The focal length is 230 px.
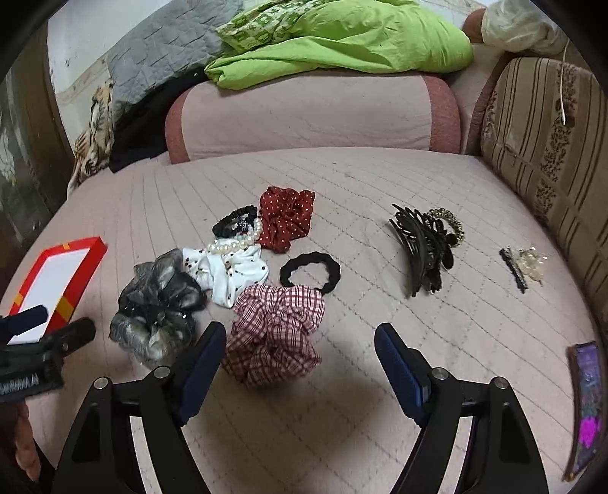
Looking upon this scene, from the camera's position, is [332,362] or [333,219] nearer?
[332,362]

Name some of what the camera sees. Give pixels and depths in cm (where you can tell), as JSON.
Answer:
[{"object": "black hair tie", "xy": [309, 271]}, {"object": "green blanket", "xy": [342, 42]}, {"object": "plaid scrunchie", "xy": [275, 334], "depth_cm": 15.1}, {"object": "small clear clip", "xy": [526, 262]}, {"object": "pink bolster cushion", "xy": [304, 114], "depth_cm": 44.7}, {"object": "phone", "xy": [587, 406]}]

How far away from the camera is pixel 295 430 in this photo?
13.0 cm

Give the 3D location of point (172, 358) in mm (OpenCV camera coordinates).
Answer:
(-98, 74, 148)

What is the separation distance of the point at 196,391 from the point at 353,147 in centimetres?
51.3

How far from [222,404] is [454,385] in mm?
155

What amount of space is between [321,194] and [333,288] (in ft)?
0.53

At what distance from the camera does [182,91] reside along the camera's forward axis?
1.594 ft

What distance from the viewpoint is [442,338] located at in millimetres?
160

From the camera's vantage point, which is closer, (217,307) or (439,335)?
(439,335)

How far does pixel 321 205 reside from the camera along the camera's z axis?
303 mm

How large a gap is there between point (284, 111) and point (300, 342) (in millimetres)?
495

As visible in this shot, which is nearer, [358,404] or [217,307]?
[358,404]

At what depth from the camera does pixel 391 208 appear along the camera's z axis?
0.922 ft

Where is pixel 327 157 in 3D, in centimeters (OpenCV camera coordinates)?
(5.1, -19.7, 41.0)

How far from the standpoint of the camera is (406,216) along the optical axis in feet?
0.72

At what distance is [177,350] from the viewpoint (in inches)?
6.12

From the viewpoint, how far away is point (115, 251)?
0.937ft
